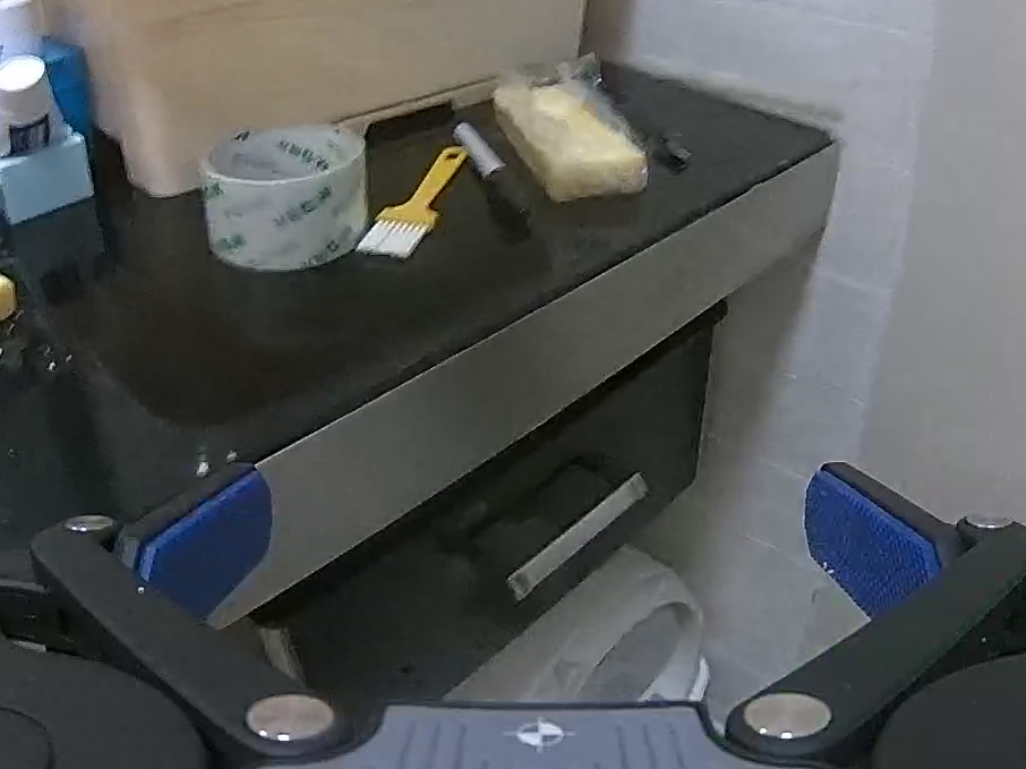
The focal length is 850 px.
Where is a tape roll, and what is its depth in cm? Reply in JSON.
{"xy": [283, 195], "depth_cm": 36.9}
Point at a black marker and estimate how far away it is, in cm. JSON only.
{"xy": [496, 178], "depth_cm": 48.2}
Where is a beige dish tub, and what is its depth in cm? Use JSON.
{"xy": [315, 17], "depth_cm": 47.0}
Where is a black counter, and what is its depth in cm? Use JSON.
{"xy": [270, 323], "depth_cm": 34.7}
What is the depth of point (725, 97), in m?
0.651
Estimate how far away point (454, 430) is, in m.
0.358
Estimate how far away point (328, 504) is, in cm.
31.1
